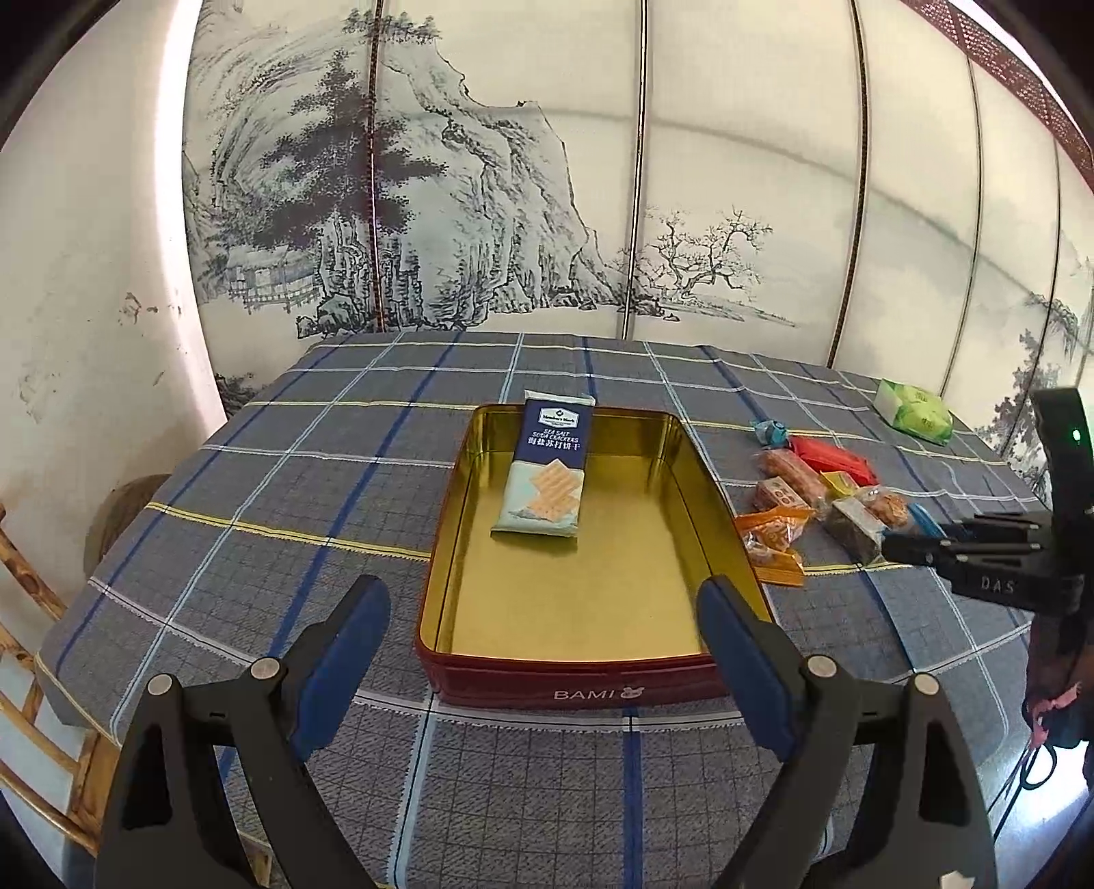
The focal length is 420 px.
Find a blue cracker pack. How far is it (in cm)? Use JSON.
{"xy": [545, 483], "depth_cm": 30.2}
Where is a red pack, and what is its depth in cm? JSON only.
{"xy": [826, 458], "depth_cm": 38.4}
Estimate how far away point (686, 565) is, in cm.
28.2
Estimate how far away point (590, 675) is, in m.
0.168
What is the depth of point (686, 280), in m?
0.744
